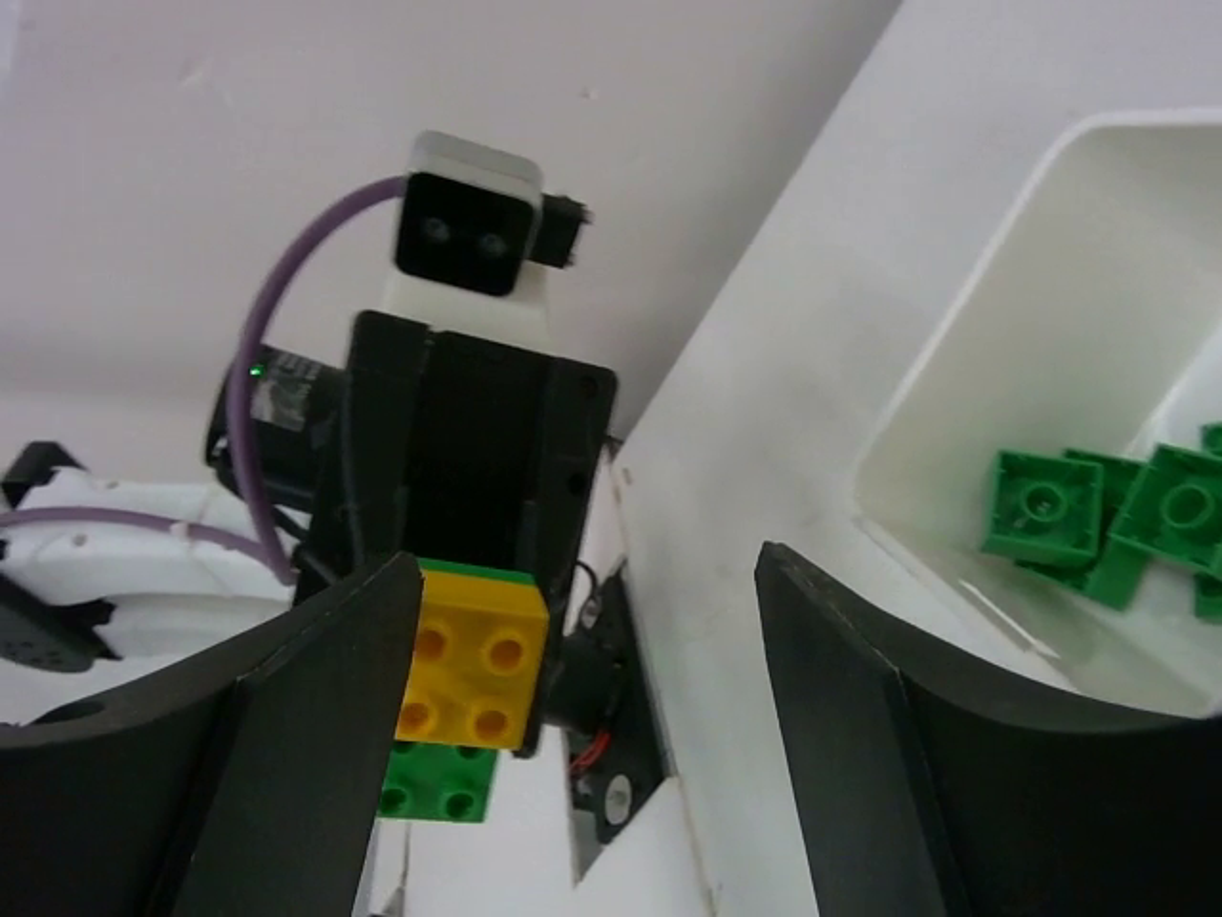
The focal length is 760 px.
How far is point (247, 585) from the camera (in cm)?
41.9
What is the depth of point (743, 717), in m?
0.41
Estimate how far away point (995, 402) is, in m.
0.26
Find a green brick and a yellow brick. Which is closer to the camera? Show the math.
Green brick: pixel (1045, 514), depth ≈ 24.8 cm
Yellow brick: pixel (482, 635), depth ≈ 15.9 cm
Depths: 15.9 < 24.8
Closer: yellow brick
